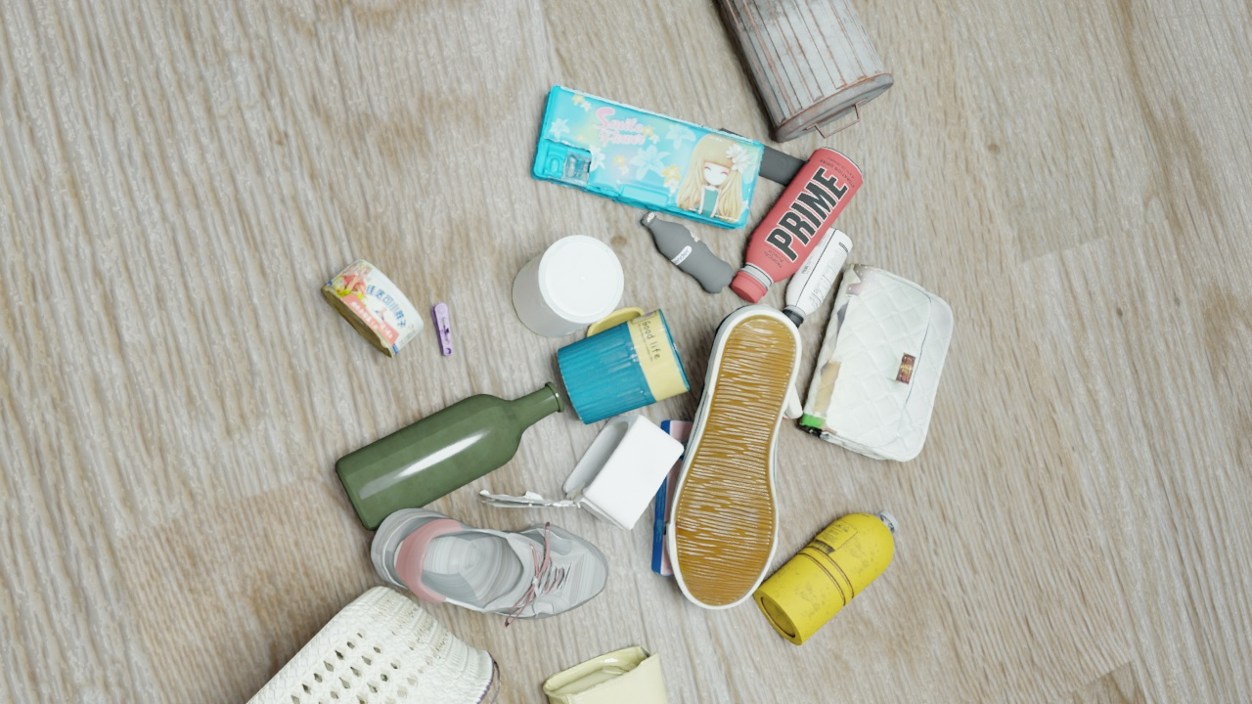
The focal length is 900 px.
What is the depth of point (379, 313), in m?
0.77
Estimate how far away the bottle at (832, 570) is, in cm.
92.5
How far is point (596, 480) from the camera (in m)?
0.78
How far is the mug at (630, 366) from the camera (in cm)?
85.9
